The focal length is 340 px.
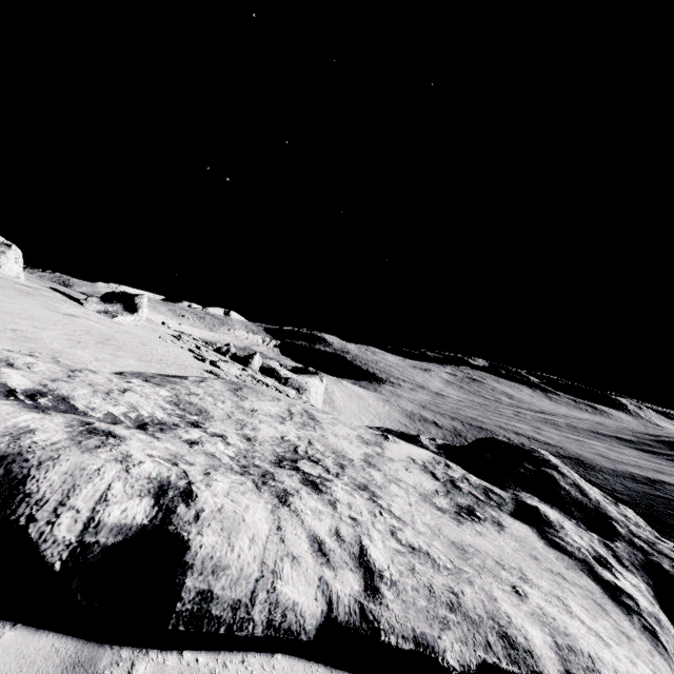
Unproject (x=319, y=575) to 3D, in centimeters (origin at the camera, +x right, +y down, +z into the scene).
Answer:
(-22, 301, 426)

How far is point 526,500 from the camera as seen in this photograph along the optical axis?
427 inches

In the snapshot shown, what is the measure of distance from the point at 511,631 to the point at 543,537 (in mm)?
5181

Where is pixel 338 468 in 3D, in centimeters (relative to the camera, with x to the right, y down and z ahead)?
(4, 328, 843)

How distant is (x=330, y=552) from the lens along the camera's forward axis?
15.4 feet

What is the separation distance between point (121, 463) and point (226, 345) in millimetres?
40316

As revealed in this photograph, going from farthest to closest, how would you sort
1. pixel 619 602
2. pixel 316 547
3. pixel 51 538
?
pixel 619 602, pixel 316 547, pixel 51 538

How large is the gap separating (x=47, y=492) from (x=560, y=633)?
7.54 meters

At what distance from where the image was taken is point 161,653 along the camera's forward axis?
3.14 meters

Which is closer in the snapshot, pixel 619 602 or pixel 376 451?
pixel 619 602

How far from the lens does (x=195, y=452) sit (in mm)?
5676

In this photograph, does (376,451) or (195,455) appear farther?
(376,451)

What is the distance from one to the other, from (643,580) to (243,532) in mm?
11671

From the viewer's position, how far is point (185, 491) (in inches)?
160

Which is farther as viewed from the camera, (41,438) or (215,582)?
(41,438)

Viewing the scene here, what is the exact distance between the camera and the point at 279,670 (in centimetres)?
350

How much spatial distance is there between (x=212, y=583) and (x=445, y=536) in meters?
5.41

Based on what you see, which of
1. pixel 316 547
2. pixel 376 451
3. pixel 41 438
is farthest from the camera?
pixel 376 451

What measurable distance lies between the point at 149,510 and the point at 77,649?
3.71 feet

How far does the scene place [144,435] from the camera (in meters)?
5.31

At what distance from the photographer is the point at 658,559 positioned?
10.1 metres

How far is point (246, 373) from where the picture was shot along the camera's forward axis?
3028 centimetres

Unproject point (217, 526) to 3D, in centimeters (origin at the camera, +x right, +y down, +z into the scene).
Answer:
(-137, 217, 388)
